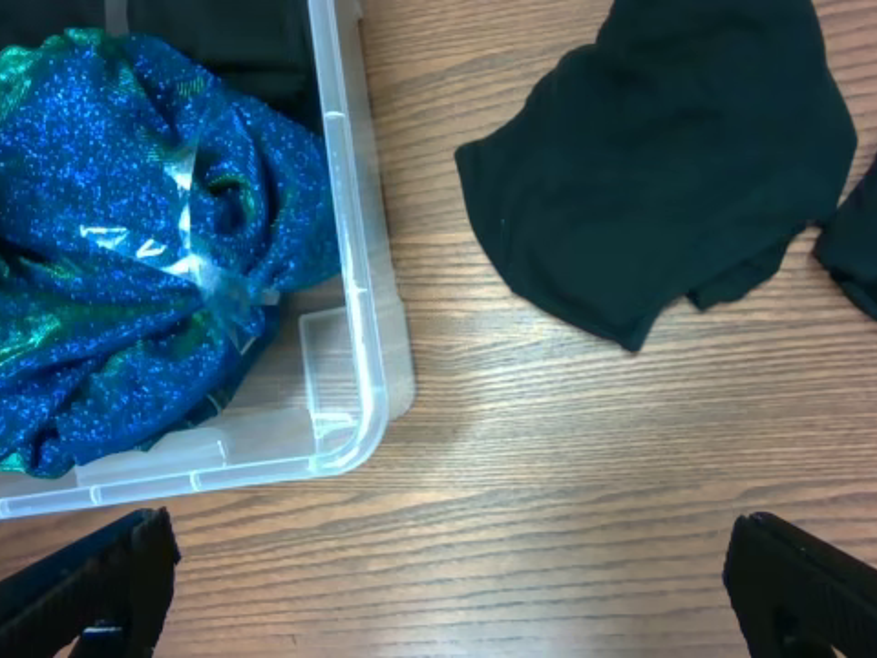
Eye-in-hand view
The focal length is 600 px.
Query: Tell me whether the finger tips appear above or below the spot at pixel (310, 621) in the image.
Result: above
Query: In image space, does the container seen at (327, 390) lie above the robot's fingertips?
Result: yes
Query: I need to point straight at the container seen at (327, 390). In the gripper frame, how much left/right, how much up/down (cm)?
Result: left: 8.1 cm; down: 12.7 cm
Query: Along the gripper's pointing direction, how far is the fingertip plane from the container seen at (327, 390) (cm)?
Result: around 26.1 cm
